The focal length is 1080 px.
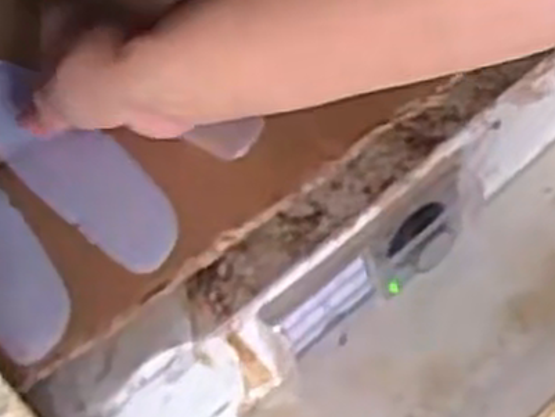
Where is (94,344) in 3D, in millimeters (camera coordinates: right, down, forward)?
(-75, 56, 450)

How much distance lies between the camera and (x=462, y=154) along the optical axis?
511 mm

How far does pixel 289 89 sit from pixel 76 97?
91mm

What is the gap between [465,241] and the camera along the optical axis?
1.830 ft

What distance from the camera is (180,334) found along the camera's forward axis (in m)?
0.46

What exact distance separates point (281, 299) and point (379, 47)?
16.4 centimetres

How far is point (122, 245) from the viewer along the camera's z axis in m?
0.48

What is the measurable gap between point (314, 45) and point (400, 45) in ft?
0.10

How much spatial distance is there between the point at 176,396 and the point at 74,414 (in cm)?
5.0

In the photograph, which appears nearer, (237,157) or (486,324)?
(237,157)

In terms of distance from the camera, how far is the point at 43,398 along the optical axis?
0.45 m

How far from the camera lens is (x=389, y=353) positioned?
0.54 m

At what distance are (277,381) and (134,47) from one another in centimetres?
20.3

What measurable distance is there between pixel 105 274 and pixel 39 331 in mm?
36

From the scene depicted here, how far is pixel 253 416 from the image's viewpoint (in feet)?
1.72

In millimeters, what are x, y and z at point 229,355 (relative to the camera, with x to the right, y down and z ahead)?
(-21, 65, 484)

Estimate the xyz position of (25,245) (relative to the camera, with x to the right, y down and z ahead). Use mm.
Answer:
(-112, 16, 489)

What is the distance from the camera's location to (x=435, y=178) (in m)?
0.50

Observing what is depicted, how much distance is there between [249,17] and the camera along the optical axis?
1.205ft

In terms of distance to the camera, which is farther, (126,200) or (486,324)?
(486,324)
